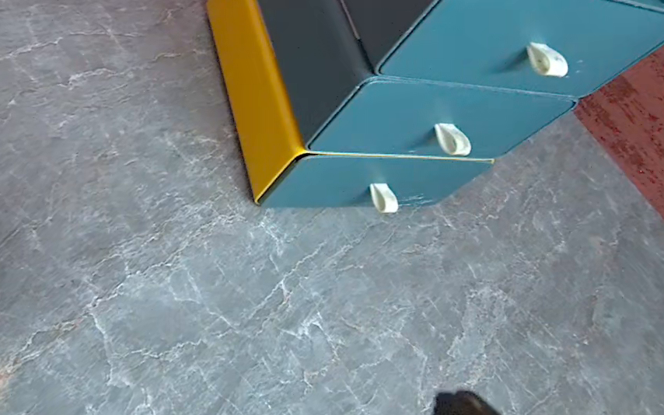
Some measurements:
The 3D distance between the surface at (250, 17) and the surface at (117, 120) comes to 5.1 inches.
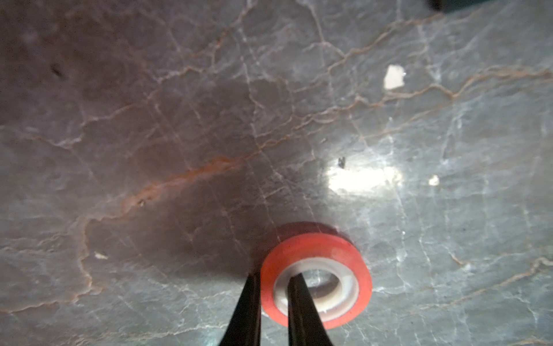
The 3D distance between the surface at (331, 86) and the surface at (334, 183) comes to 1.4 inches.
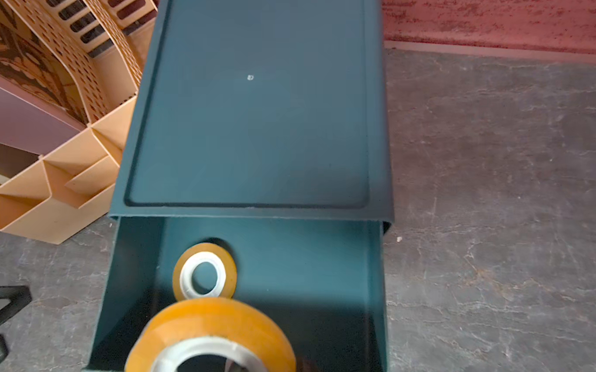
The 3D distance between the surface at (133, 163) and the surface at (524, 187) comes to 17.3 inches.
